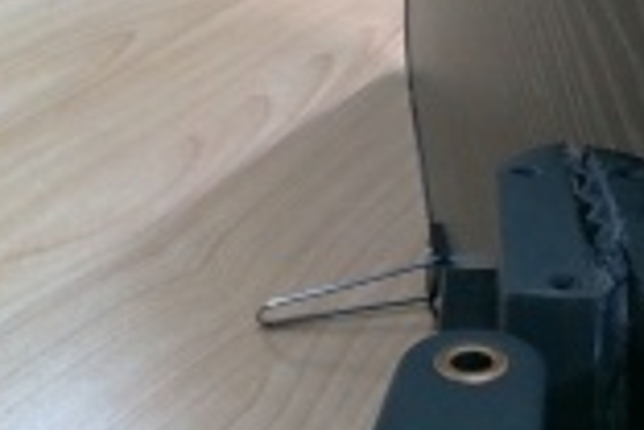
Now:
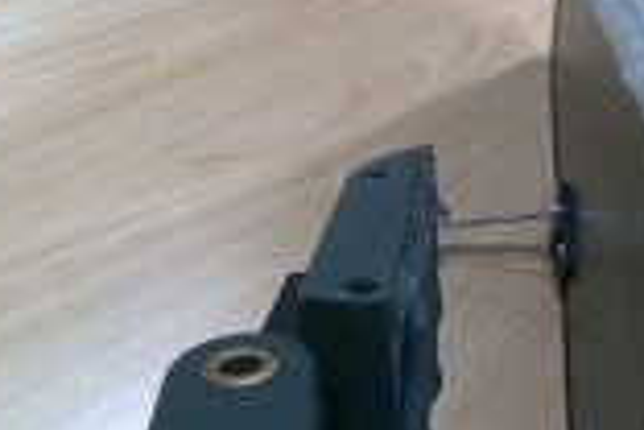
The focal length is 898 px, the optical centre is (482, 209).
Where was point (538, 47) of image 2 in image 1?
[397, 60]
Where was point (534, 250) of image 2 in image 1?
[411, 302]
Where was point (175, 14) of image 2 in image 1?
out of view
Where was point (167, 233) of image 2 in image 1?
out of view
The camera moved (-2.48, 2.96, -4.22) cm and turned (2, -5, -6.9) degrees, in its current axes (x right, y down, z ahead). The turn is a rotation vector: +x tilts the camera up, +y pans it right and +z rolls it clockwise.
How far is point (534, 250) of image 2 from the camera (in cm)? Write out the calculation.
Same point in image 1: (411, 302)
Lens distortion: small
With the camera's turn undone = (411, 302) rotated by (-2, 5, 6.9) degrees = (477, 329)
Shift in y = 329 - 250 = 79 px
Pixels from centre = 329 - 209 = 120 px
Depth = (focal length * move down - pixels from centre * move ahead) / shift = (898 * 2.96 - 120 * (-4.22)) / 79 = (2658.08 - (-506.4)) / 79 = 3164.48 / 79 = 40.1 cm
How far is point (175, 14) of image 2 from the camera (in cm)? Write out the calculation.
Same point in image 1: out of view, so can't triangulate
Depth ~ 40.6 cm
